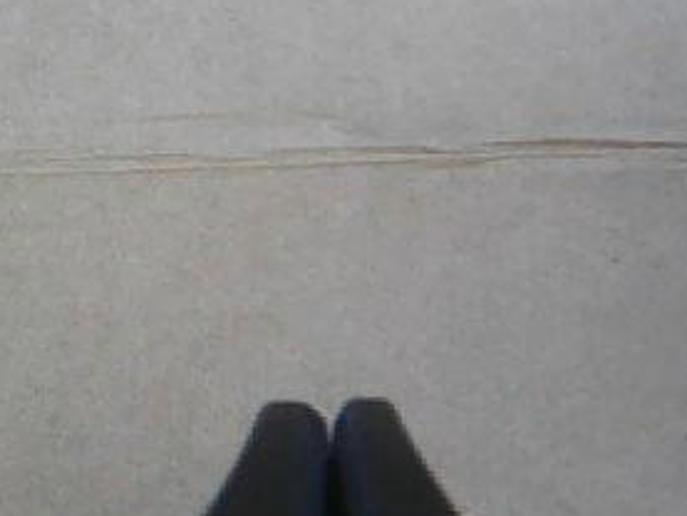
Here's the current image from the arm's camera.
Along the camera's viewing axis, pixel (x=410, y=219) is 20.8 cm out.
The depth of pixel (x=442, y=132) is 20.7 cm.
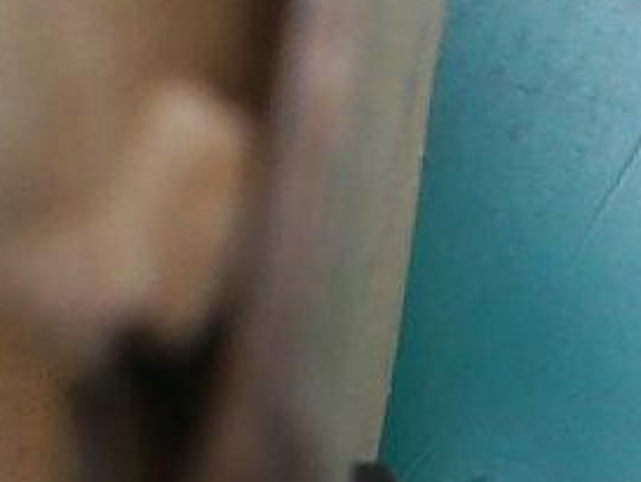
Along the camera's viewing axis, pixel (x=489, y=104) is 24.2 cm out.
The depth of pixel (x=475, y=226) is 24.3 cm.
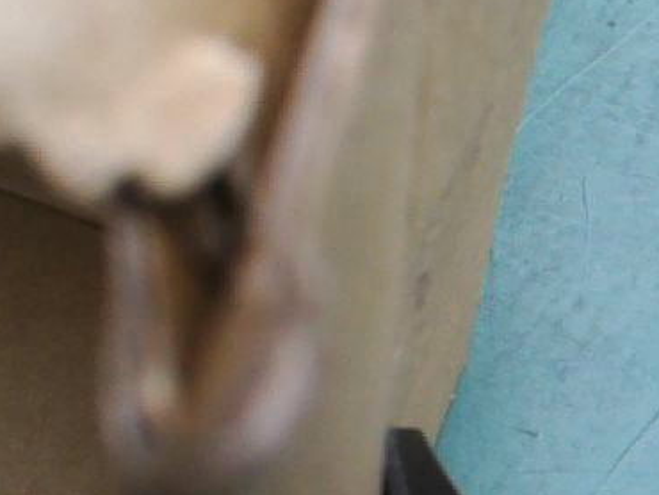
Along the camera's viewing axis, pixel (x=634, y=209) is 23.3 cm out.
The depth of pixel (x=508, y=373) is 22.1 cm.
